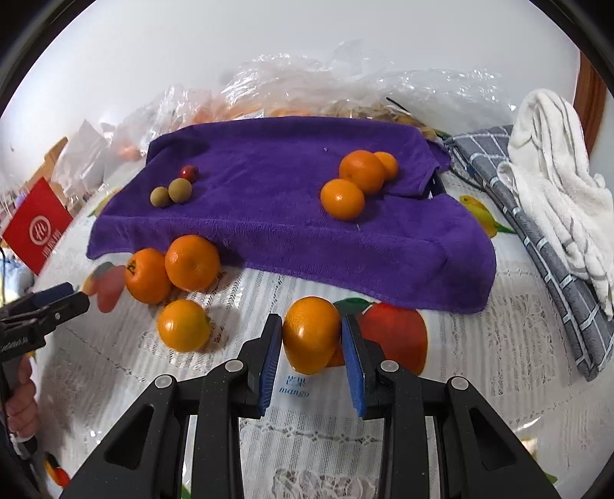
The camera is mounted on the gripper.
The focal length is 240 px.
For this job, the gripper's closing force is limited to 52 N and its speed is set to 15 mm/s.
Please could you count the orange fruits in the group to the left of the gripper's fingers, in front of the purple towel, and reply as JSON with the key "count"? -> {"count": 3}
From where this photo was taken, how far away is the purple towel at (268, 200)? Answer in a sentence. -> The distance between the lens and the purple towel at (268, 200) is 21.0cm.
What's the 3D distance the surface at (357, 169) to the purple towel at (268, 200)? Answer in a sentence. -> The distance of the surface at (357, 169) from the purple towel at (268, 200) is about 8.4cm.
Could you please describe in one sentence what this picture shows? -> A black two-fingered gripper is at an orange fruit over a table with a patterned cloth, with more orange fruits and a few small round items on and around a purple towel.
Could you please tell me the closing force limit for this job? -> The closing force limit is 52 N.
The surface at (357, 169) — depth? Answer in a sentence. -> As far as I can tell, the surface at (357, 169) is 18.3cm from the camera.
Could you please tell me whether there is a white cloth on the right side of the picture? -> Yes, there is a white cloth on the right side.
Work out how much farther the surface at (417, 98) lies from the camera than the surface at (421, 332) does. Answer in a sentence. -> Seen from the camera, the surface at (417, 98) lies further off than the surface at (421, 332) by about 8.6cm.
